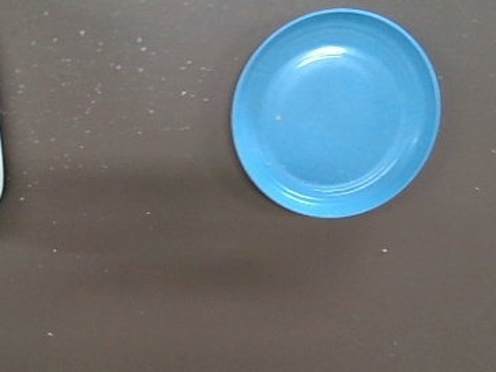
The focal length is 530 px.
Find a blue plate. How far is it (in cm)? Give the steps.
Location: (337, 96)
Endpoints: (232, 113), (439, 113)
Apparent span = 439 − 232 = 207 px
True span ≈ 19.7 cm
Depth = focal length × true span ÷ apparent span = 530 × 19.7 ÷ 207 = 50.4 cm
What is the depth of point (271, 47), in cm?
48.8
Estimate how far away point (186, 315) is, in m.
0.585
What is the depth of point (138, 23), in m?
0.496
